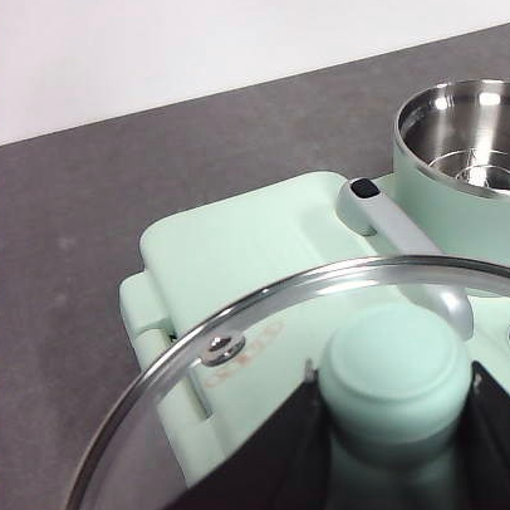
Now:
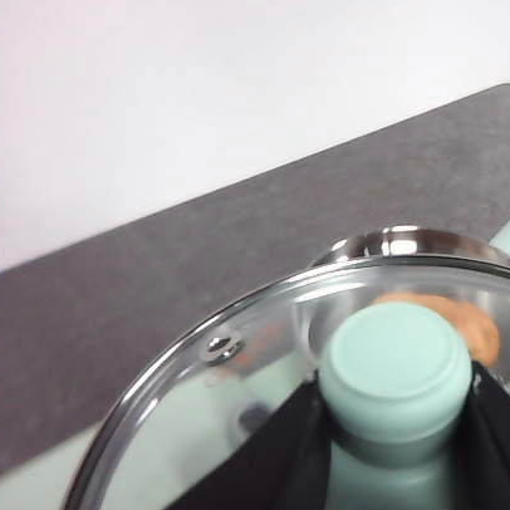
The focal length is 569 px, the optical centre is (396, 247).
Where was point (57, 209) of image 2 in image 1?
[200, 61]
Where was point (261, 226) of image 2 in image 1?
[364, 99]
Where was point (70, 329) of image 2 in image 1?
[209, 155]
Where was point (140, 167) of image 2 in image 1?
[267, 35]
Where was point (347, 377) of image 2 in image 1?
moved
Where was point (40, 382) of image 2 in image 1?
[187, 188]
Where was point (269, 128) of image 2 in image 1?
[378, 15]
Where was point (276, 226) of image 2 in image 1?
[377, 100]
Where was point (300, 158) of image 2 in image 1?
[402, 49]
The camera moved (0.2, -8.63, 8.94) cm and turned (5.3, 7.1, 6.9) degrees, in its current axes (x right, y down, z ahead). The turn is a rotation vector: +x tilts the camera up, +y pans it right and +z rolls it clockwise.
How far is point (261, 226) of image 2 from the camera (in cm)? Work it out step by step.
In image 1: (364, 99)
Lens distortion: small
With the camera's turn undone = (364, 99) rotated by (-5.3, -7.1, -6.9) degrees = (279, 161)
Parallax in y = 161 - 226 = -65 px
Pixels from centre = 161 - 247 = -86 px
Depth = (focal length · move down - pixels from centre · move ahead) / parallax = (569 · (-8.63) - (-86) · 8.94) / (-65) = (-4910.47 - (-768.84)) / (-65) = -4141.63 / (-65) = 63.7 cm
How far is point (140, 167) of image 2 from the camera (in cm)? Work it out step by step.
In image 1: (267, 35)
Lens distortion: small
With the camera's turn undone = (267, 35) rotated by (-5.3, -7.1, -6.9) degrees = (173, 107)
Parallax in y = 107 - 167 = -60 px
Pixels from centre = 107 - 247 = -140 px
Depth = (focal length · move down - pixels from centre · move ahead) / parallax = (569 · (-8.63) - (-140) · 8.94) / (-60) = (-4910.47 - (-1251.6)) / (-60) = -3658.87 / (-60) = 61.0 cm
